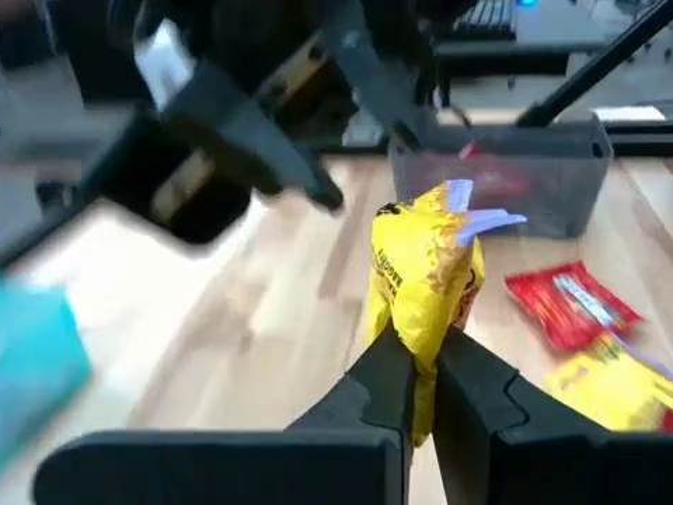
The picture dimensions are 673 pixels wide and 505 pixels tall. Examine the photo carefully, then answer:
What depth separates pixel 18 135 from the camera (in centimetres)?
385.3

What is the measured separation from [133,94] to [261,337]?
162.82 inches

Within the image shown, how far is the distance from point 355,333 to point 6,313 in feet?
0.830

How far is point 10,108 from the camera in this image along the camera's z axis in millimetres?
4511

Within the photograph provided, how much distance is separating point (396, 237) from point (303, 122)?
120 millimetres

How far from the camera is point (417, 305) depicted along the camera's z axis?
3.42 inches

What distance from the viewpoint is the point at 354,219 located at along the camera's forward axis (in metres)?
0.478

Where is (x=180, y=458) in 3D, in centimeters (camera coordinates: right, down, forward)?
(-1.2, 1.6, 3.6)

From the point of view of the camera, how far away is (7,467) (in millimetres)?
290

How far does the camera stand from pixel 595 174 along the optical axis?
0.364 meters

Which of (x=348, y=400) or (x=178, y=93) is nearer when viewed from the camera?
(x=348, y=400)

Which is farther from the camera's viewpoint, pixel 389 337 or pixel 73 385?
pixel 73 385

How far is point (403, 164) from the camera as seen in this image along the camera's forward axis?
413 mm

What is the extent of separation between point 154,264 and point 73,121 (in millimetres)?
4207

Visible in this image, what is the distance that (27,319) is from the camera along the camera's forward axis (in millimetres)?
340

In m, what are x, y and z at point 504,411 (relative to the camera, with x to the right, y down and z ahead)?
(0.023, 0.022, 0.061)

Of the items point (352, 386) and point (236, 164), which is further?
point (236, 164)

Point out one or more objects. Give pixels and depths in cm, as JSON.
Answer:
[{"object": "yellow candy packet", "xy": [425, 274], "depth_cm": 8.8}]
